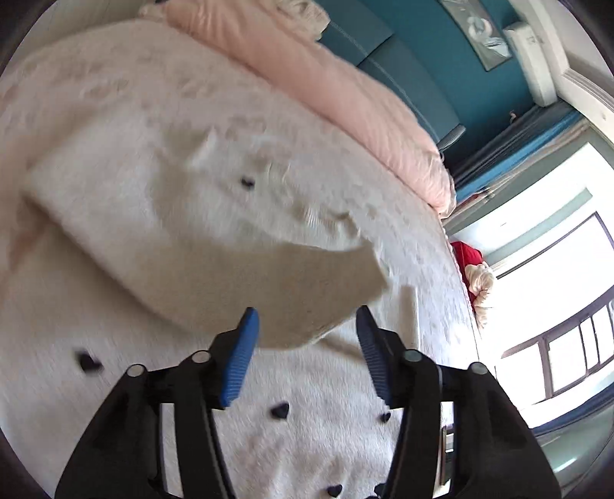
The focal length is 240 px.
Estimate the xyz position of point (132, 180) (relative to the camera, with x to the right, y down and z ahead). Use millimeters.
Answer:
(-176, -70, 185)

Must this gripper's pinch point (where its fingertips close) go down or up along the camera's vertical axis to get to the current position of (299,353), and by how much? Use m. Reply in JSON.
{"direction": "down", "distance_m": 0.071}

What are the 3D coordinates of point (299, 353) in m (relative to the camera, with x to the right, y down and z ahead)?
(-0.007, 0.105, 0.224)

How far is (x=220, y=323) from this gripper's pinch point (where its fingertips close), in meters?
0.088

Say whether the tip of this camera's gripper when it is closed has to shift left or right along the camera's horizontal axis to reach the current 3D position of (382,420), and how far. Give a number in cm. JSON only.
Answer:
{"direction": "right", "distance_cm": 10.1}

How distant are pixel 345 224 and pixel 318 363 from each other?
0.868ft

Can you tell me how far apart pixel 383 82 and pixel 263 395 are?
67.88 inches

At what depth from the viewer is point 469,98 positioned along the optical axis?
1.327 m

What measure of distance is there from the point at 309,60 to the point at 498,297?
6.935ft

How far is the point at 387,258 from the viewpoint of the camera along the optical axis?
1.614 feet

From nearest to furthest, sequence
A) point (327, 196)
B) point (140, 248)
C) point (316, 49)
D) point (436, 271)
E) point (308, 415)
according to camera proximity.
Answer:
point (140, 248) < point (308, 415) < point (327, 196) < point (316, 49) < point (436, 271)

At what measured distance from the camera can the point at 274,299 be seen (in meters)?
0.205

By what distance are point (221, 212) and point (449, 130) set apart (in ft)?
6.666

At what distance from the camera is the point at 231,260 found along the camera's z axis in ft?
0.690

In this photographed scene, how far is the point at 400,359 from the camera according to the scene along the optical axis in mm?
75

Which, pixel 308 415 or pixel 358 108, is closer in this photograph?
pixel 308 415

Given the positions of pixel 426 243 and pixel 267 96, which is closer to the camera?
pixel 267 96

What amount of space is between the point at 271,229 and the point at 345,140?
58.6 centimetres

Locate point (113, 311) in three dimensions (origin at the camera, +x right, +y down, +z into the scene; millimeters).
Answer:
(-146, 46, 130)

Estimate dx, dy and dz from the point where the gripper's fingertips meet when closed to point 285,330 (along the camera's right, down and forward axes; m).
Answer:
(-0.017, 0.034, 0.063)

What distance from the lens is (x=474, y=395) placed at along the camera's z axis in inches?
1.97

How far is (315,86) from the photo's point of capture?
0.593 m

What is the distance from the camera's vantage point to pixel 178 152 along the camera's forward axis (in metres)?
0.243

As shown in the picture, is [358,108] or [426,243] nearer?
[358,108]

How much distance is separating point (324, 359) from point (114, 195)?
0.277 m

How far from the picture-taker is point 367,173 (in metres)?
0.702

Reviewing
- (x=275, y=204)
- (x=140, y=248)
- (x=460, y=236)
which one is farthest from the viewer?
(x=460, y=236)
